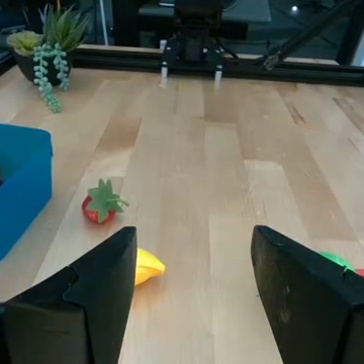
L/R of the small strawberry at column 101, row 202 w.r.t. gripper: left
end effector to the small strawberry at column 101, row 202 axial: 17.5cm
